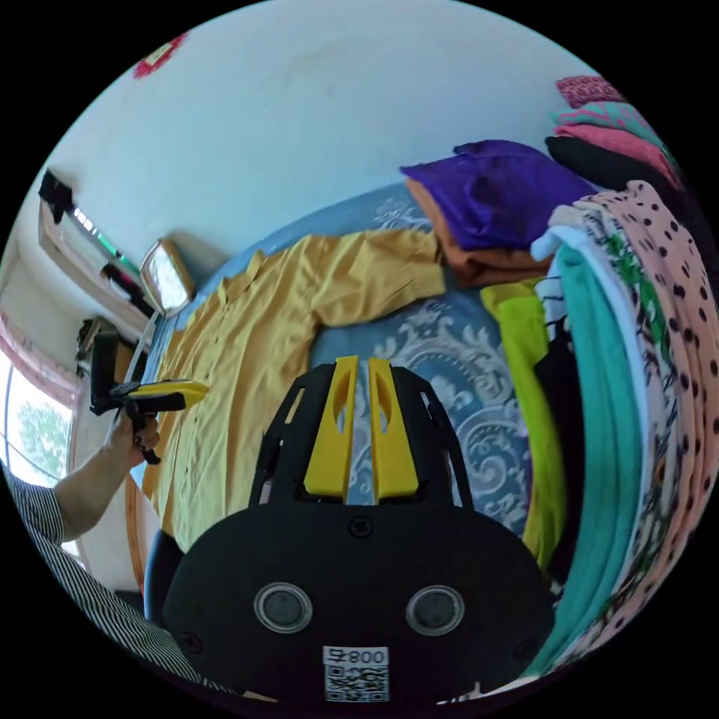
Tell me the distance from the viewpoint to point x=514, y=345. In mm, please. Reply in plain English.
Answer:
Close to 157mm.
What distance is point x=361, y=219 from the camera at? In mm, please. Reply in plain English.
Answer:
It's about 440mm away.
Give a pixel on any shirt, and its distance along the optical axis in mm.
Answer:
x=247, y=374, 339mm
